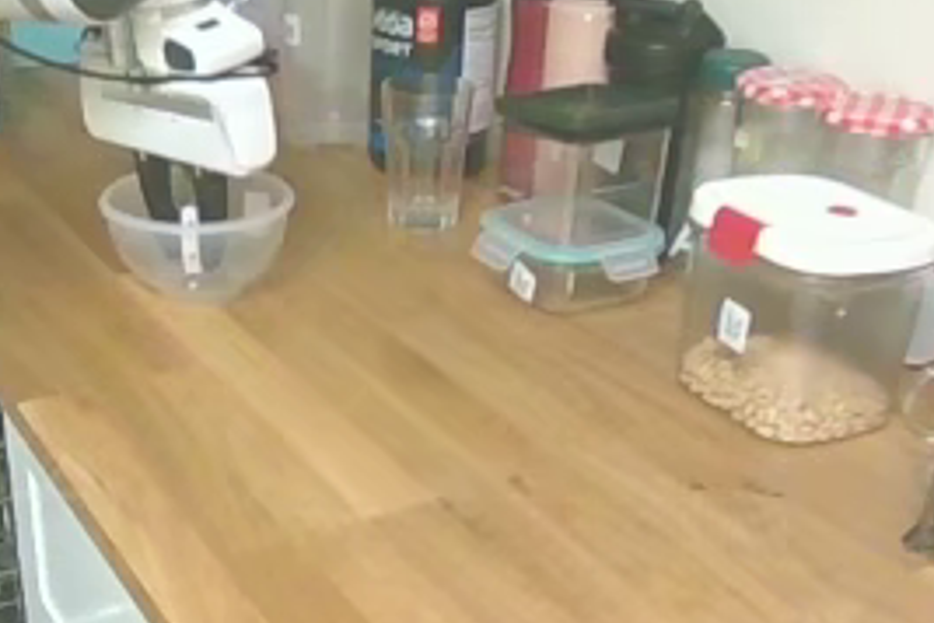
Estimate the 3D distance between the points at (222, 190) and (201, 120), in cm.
7.2
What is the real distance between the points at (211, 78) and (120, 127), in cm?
14.1
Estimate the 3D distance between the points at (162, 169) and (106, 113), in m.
0.06
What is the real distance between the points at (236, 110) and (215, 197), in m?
0.10
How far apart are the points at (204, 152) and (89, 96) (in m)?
0.14
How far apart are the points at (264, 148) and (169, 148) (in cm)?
9.1
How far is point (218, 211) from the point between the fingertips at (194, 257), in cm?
6.4
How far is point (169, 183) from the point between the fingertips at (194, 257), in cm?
6.4
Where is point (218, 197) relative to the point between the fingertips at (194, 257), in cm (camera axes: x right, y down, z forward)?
2.4, -4.0, -6.0
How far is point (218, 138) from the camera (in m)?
1.03
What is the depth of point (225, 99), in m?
1.00
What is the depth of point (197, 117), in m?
1.04
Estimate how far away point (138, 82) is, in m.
1.05
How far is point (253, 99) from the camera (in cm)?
101.8
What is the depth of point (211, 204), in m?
1.09
